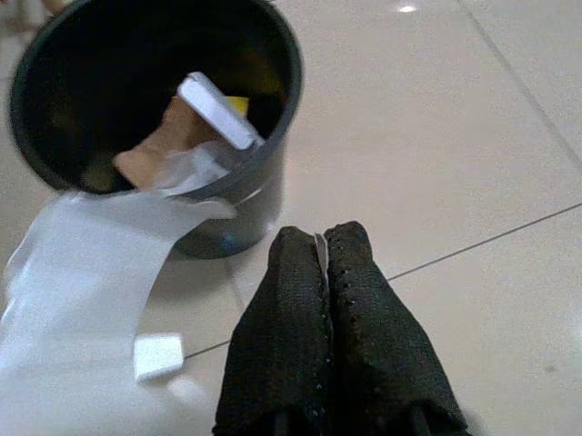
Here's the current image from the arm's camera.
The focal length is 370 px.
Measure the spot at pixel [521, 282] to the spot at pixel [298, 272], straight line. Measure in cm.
55.4 centimeters
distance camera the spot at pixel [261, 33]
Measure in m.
0.364 meters
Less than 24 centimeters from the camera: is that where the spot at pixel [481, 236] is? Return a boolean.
False
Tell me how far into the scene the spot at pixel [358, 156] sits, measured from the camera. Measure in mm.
576 millimeters
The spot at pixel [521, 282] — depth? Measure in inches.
20.1 inches
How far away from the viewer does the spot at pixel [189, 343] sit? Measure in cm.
48.8 centimeters
